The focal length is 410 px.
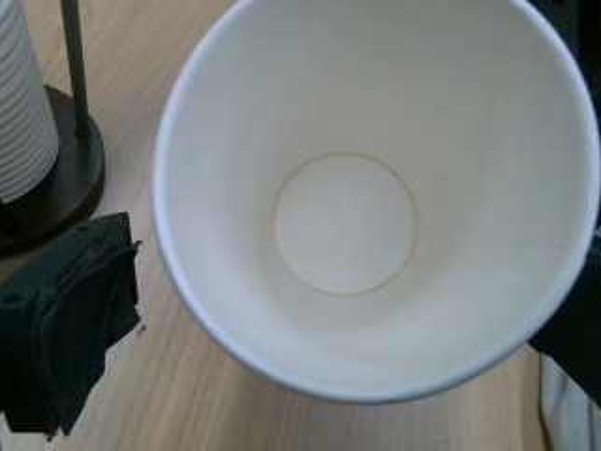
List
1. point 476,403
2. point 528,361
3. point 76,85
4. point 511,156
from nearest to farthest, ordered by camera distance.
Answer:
point 511,156 → point 76,85 → point 476,403 → point 528,361

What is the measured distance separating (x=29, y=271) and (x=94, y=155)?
162mm

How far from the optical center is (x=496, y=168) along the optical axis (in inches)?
3.55

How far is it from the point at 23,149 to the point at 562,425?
0.966 feet

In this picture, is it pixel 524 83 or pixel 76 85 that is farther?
pixel 76 85

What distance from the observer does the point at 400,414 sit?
0.670ft

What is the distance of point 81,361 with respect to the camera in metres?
0.073

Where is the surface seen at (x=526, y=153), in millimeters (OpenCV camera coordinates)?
(45, -14, 83)

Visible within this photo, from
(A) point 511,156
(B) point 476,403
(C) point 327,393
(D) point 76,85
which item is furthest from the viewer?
(B) point 476,403

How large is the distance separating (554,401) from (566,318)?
19.0cm

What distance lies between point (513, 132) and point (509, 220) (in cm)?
1.8

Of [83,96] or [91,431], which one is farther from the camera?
[83,96]

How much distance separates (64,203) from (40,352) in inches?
6.02

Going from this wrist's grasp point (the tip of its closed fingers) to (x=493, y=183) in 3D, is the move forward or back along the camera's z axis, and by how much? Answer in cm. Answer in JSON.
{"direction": "back", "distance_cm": 2.0}

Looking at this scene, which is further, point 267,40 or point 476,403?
point 476,403

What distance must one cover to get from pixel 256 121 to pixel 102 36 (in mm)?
233

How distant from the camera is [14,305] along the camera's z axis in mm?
58

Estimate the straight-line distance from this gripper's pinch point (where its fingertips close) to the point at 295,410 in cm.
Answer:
11.4

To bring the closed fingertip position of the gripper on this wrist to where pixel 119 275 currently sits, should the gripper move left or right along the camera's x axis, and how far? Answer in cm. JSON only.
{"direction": "left", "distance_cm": 4.1}

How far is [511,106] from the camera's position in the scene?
83 millimetres

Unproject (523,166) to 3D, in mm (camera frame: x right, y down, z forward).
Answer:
(45, -12, 84)

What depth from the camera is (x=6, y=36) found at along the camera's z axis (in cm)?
13.5

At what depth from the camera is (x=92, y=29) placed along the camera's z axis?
0.268 metres

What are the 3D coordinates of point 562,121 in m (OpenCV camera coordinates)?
(0.046, -0.018, 0.075)

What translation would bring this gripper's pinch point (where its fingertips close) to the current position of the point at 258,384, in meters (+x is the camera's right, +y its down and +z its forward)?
(-0.023, 0.072, 0.077)

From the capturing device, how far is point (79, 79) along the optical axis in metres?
0.182

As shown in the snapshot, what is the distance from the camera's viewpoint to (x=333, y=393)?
6.5cm
